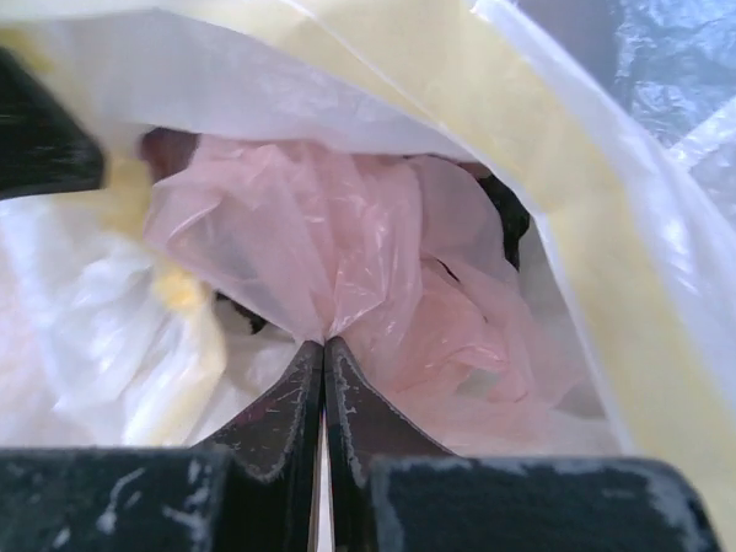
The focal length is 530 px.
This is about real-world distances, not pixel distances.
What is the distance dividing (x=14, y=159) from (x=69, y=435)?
0.222 m

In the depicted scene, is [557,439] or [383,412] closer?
[383,412]

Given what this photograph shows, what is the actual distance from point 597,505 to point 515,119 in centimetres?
12.4

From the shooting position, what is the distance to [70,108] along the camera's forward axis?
15.4 cm

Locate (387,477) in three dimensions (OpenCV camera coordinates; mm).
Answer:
(1, 13, 34)

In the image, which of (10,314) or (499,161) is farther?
(10,314)

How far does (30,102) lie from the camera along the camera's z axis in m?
0.144

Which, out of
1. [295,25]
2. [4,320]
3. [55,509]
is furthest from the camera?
[4,320]

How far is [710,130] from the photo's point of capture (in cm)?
20.8

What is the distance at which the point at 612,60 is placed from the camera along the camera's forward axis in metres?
0.215

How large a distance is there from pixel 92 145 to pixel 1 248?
300mm

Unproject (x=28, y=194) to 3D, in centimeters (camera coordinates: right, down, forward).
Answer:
(-10.2, -2.4, 15.3)

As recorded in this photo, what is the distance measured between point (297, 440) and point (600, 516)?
5.5 centimetres

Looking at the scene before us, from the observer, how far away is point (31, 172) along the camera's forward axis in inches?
5.90

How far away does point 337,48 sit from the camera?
133 millimetres

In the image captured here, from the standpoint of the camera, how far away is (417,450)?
7.6cm

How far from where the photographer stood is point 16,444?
0.312m

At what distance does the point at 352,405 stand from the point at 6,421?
0.326 meters

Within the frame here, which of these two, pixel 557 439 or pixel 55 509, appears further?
pixel 557 439

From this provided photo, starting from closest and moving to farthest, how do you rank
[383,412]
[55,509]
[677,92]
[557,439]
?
[55,509] < [383,412] < [677,92] < [557,439]

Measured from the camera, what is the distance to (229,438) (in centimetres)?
7.9

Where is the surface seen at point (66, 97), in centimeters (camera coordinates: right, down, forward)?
(-8.9, -5.3, 15.1)
